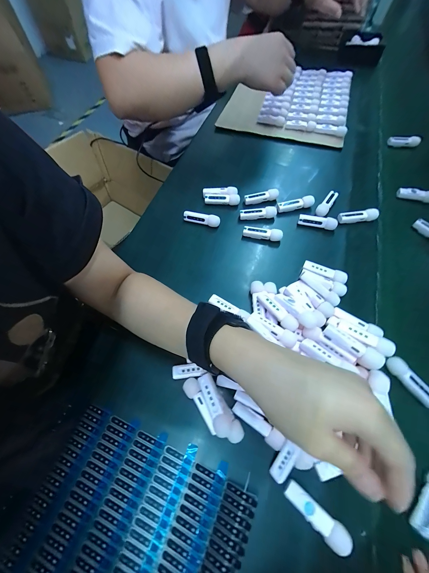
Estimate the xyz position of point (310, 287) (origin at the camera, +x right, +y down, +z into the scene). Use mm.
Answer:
(137, 2, 321)

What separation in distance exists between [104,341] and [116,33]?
1.553ft

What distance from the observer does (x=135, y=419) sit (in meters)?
0.262

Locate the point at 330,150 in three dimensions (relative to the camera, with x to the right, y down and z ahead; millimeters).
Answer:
(253, -295, 489)

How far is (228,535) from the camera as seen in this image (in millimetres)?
210

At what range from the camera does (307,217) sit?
390mm

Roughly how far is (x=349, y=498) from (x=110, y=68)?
68.0cm

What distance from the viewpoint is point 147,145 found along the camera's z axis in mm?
681

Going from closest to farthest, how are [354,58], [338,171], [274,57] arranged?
[274,57] → [338,171] → [354,58]

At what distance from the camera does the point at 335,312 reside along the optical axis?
0.993 ft

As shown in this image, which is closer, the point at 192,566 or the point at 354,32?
the point at 192,566

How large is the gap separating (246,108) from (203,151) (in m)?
0.138

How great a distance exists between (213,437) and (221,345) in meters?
0.148

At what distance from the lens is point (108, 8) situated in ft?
1.156

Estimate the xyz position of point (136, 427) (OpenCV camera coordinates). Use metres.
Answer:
(-0.090, 0.162, 0.259)

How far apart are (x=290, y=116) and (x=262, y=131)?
7.8 centimetres

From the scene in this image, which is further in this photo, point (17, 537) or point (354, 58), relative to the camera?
point (354, 58)

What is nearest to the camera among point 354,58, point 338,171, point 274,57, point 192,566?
point 192,566

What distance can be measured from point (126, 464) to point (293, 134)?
2.189 ft

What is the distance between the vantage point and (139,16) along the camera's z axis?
1.161 ft

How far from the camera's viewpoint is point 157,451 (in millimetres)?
249

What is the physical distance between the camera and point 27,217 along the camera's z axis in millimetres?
165
